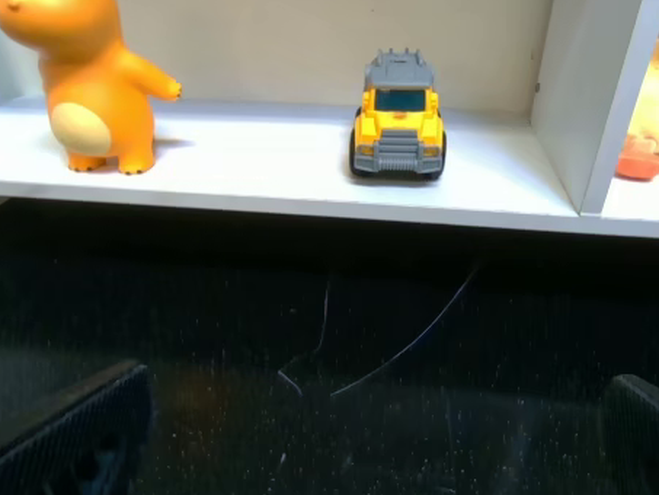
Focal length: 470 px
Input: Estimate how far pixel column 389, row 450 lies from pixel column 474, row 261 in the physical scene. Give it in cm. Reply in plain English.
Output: Around 19.7 cm.
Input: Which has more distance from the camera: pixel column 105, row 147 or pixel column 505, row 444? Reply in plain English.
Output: pixel column 105, row 147
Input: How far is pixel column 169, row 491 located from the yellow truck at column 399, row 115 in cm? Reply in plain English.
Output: Estimated: 24.4 cm.
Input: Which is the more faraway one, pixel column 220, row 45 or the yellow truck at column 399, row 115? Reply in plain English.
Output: Pixel column 220, row 45, it's more distant.
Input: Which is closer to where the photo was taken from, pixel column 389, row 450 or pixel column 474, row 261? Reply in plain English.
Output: Pixel column 389, row 450, I think.
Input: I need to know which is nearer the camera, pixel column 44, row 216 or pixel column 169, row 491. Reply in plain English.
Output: It looks like pixel column 169, row 491 is nearer.
